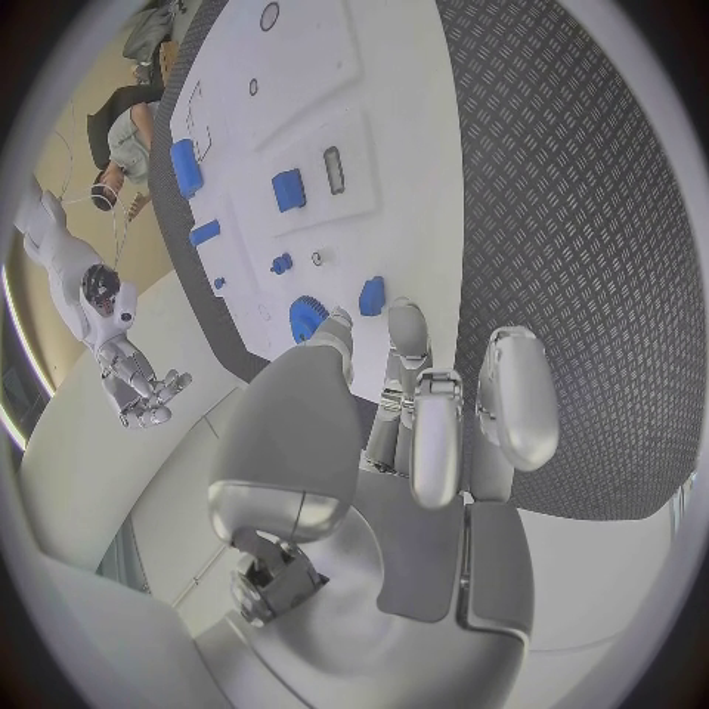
In this photo, of pixel column 247, row 244 and pixel column 195, row 257, the one closer to the camera is pixel column 247, row 244.
From the lens, pixel column 362, row 313 is about 13.5 centimetres away.
Pixel column 336, row 300 and pixel column 247, row 244 are 12.9 centimetres apart.
The camera is separated from pixel column 420, row 222 by 10.4 centimetres.
